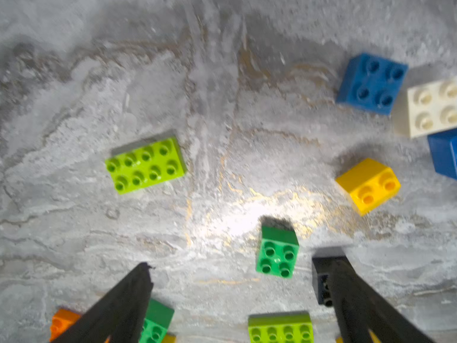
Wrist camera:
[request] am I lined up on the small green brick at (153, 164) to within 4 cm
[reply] Nope.
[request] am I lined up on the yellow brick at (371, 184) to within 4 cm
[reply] Nope.
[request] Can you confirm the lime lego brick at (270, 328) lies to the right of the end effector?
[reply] Yep.
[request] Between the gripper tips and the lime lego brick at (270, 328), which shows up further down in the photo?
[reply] The lime lego brick at (270, 328).
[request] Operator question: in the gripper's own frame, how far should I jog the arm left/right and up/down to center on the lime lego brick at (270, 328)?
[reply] Right 2.7 cm and down 14.2 cm.
